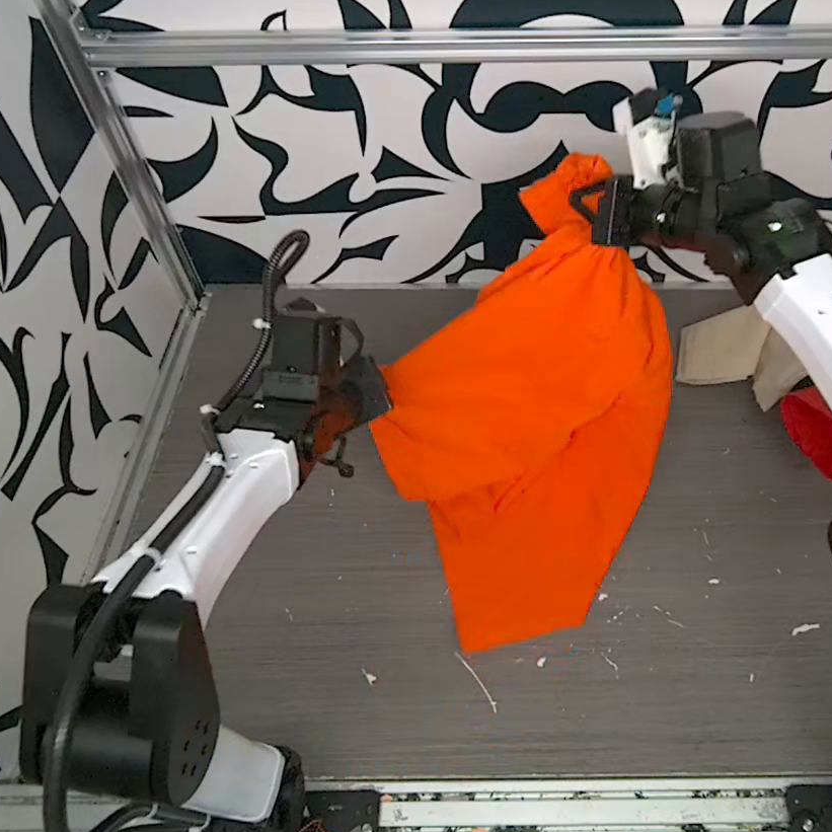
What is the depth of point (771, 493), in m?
1.014
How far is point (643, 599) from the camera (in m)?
0.912
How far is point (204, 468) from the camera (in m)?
0.565
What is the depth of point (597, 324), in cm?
85.1
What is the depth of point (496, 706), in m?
0.835
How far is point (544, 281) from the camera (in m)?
0.814
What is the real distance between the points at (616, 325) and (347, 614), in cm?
46.0
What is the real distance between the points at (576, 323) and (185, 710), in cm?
53.9
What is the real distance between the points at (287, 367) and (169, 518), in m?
0.199
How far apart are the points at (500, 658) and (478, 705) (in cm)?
5.6
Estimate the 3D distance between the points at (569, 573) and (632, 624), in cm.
9.5
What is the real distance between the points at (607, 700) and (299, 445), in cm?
46.2
